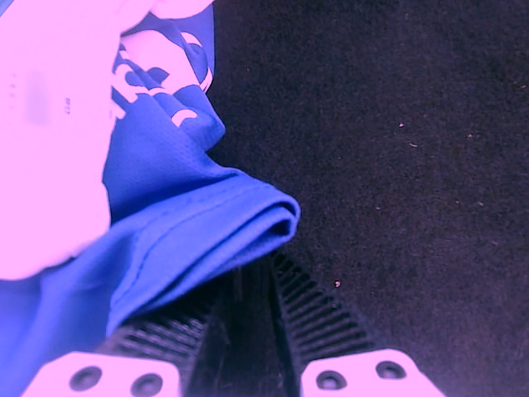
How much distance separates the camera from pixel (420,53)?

About 0.142 meters

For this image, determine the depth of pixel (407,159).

About 0.137 meters

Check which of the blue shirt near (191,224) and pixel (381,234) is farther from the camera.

Pixel (381,234)

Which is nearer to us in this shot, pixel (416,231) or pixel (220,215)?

Pixel (220,215)

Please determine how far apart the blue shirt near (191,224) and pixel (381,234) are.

About 0.071 meters

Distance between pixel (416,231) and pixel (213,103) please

About 0.091 meters

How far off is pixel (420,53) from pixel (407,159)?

About 0.041 meters

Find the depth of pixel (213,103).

About 0.147 meters

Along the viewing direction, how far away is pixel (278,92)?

About 0.145 meters

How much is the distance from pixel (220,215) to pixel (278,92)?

About 0.067 meters

